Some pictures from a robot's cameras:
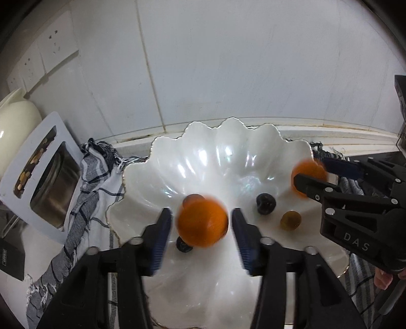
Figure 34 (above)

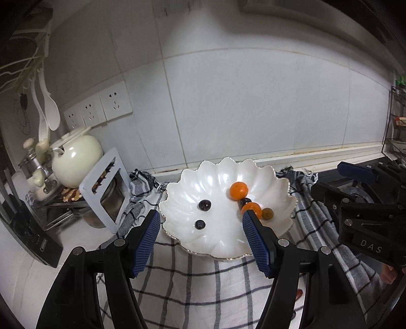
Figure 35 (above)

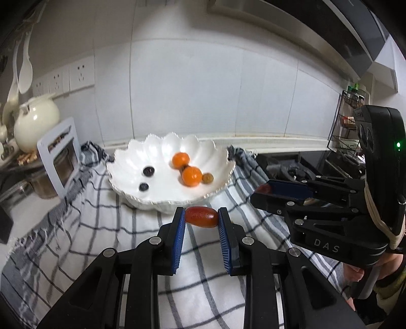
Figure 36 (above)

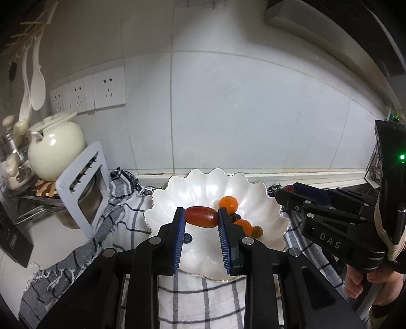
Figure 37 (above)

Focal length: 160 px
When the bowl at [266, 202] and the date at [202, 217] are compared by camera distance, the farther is the bowl.
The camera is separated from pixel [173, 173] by 43.0 centimetres.
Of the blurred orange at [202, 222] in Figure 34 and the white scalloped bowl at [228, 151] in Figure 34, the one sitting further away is the white scalloped bowl.
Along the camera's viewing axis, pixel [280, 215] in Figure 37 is 29.1 centimetres out.
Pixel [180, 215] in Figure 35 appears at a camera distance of 33.3 centimetres.
